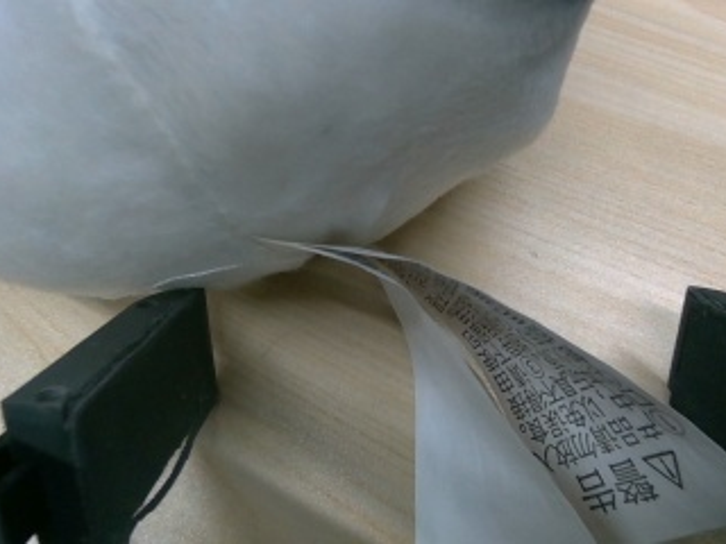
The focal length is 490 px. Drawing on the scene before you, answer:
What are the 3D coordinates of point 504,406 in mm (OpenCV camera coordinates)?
(23, 22, 80)

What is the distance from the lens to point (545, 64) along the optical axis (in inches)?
2.66

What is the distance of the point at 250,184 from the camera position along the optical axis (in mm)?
63

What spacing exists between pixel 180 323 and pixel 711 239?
114 millimetres

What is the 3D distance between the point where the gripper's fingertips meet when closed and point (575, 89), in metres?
0.075

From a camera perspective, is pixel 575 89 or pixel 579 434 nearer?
pixel 579 434

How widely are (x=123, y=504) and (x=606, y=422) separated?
6.9 centimetres

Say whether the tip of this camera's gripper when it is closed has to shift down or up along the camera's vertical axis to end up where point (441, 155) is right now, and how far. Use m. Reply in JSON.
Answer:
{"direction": "up", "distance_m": 0.024}

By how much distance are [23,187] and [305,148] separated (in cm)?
3.3

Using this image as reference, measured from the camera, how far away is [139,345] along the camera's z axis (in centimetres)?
6.5

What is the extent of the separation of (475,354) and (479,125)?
0.126 feet

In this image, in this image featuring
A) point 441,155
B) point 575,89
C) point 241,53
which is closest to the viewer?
point 241,53

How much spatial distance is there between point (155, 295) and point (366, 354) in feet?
0.141

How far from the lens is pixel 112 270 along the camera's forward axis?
7.2 cm

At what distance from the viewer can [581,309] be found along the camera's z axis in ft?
0.339

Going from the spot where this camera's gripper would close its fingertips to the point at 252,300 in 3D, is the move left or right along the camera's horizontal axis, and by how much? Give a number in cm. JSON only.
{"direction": "left", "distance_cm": 4.0}

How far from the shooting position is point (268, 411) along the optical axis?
98 mm

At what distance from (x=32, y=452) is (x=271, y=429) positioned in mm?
47

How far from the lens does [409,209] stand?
0.085 meters

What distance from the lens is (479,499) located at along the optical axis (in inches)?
2.94

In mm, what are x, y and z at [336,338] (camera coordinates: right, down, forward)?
(-5, 14, 104)

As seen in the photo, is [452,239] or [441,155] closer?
[441,155]

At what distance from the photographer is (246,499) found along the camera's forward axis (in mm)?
91

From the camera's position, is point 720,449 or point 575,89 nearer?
point 720,449

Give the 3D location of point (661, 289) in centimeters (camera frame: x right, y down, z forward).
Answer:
(6.6, 0.4, 10.4)

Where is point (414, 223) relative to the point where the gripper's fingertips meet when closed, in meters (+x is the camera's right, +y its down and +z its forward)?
(-0.004, -0.018, 0.004)

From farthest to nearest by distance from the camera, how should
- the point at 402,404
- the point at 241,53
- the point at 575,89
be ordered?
1. the point at 575,89
2. the point at 402,404
3. the point at 241,53
